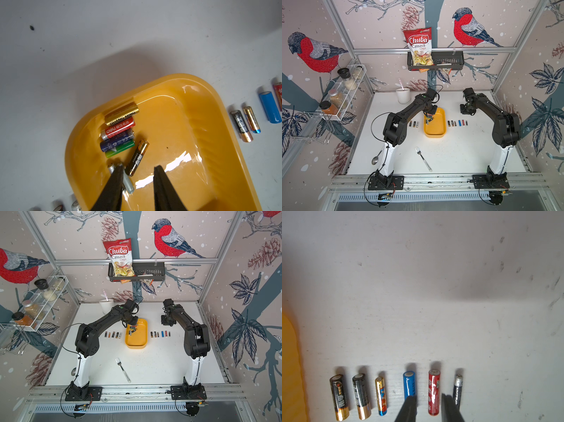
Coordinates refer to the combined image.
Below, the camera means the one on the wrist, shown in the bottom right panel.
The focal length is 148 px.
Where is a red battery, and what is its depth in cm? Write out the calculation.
Pixel: (434, 384)
Edges: (433, 415), (434, 369)
Span in the image = sqrt((434 - 433)**2 + (415 - 369)**2) = 46 px
Physical span ~ 5.0 cm
Depth = focal length * physical span / span in the image = 148 * 5.0 / 46 = 16.1 cm
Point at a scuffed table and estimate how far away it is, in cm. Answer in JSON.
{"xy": [490, 302], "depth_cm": 15.9}
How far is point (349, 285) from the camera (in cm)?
16.1
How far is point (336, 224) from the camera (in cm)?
15.3
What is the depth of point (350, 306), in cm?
16.5
